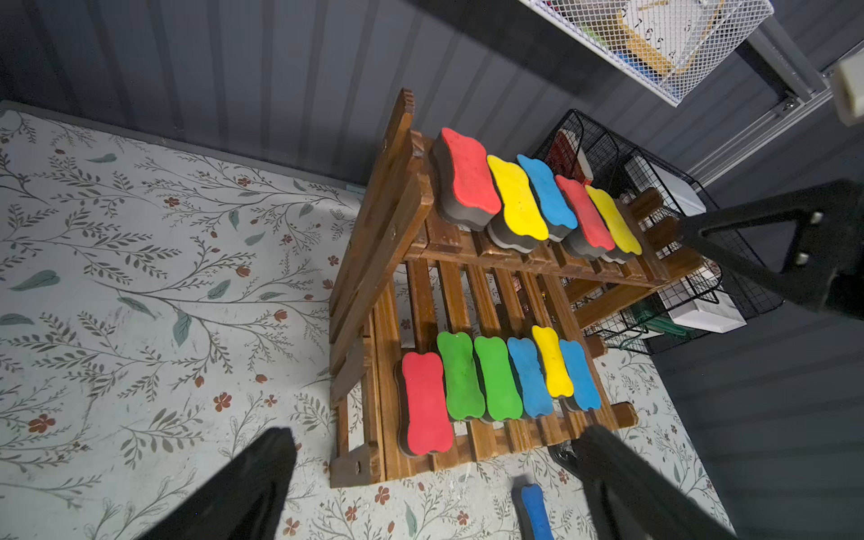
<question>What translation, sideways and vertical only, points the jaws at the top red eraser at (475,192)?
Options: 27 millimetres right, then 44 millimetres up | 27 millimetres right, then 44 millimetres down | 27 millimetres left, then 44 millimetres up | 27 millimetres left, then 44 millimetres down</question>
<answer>27 millimetres right, then 44 millimetres up</answer>
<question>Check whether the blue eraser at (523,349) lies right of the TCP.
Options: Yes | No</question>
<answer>Yes</answer>
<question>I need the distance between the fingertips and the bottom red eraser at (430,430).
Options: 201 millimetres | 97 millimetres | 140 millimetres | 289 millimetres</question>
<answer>140 millimetres</answer>
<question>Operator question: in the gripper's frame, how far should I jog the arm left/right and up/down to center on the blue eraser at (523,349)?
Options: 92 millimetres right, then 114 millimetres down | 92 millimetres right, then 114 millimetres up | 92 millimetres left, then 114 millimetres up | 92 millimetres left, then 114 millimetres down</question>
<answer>92 millimetres right, then 114 millimetres down</answer>
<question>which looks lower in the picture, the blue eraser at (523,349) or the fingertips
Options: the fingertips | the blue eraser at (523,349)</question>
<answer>the fingertips</answer>
